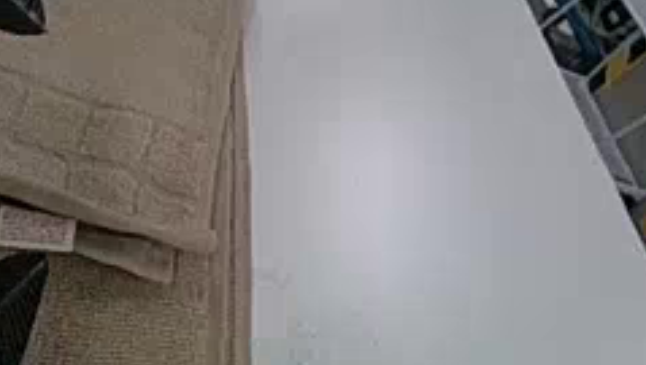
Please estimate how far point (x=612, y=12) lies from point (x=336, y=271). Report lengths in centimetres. 258.5 cm
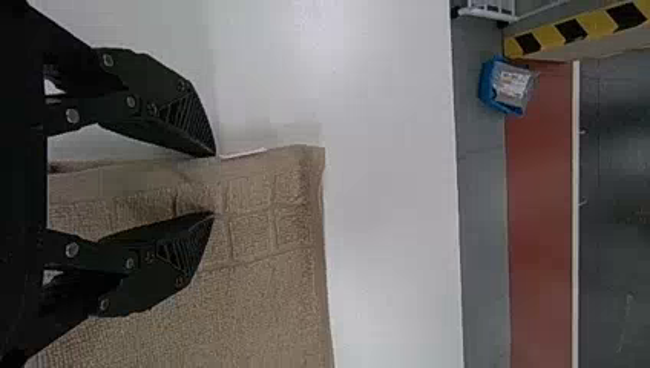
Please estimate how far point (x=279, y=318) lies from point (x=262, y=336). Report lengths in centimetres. 1.6 cm
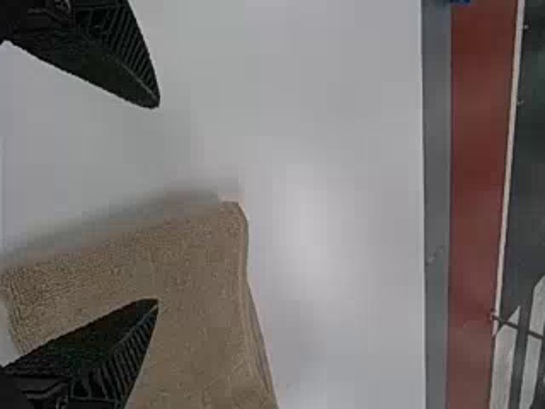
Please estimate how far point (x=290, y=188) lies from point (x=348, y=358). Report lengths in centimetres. 27.9 cm
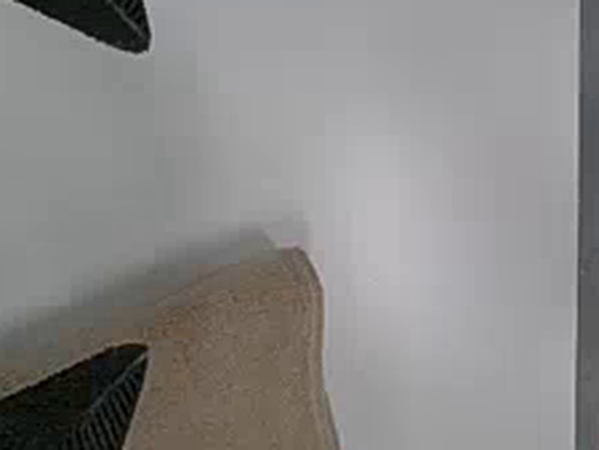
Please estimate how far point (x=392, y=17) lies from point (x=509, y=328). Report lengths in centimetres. 30.7 cm
